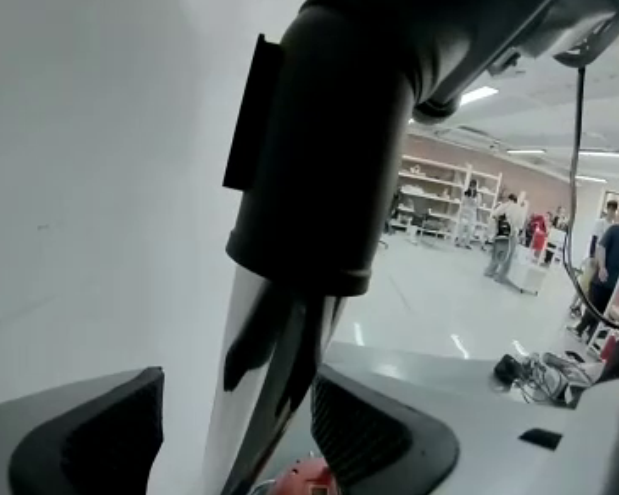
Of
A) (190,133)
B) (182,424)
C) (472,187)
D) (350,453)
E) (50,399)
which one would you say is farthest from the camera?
(472,187)

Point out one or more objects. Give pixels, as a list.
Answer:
- shiny silver metal wand (233,385)
- glossy floor (457,316)

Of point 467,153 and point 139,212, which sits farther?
point 467,153

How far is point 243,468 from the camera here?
0.093 m

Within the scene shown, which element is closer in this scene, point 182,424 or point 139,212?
point 139,212

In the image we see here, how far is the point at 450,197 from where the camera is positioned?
5.891 meters

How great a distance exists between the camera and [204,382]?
357 mm

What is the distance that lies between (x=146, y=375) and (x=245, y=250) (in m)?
0.075

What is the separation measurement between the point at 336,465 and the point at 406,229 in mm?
6436

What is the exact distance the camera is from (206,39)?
0.199 m

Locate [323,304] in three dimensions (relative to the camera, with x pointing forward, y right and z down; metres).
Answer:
(0.072, 0.004, 0.016)

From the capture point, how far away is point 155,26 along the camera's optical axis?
0.405 ft

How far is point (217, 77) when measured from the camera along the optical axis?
0.815ft

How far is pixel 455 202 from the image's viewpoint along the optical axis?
5.823 meters

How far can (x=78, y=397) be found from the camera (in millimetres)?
56

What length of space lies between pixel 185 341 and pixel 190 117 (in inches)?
9.85

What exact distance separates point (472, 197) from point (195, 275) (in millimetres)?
6697

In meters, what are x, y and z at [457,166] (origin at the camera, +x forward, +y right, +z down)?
(5.786, 3.511, -1.820)
